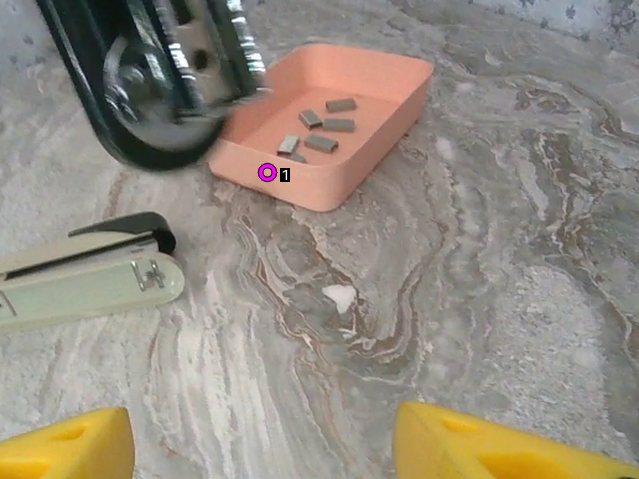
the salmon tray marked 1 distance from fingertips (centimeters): 26.1
